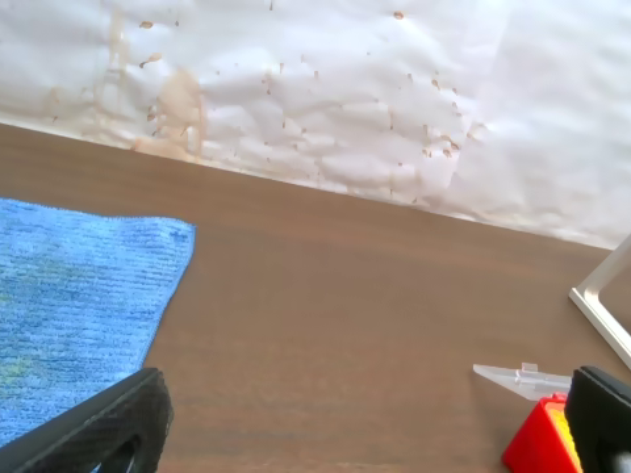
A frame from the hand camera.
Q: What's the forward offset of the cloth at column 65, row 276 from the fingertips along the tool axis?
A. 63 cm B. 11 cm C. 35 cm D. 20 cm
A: D.
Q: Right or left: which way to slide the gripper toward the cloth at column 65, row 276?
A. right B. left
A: B.
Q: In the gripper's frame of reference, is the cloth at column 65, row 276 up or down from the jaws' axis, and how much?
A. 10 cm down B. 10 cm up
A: A.
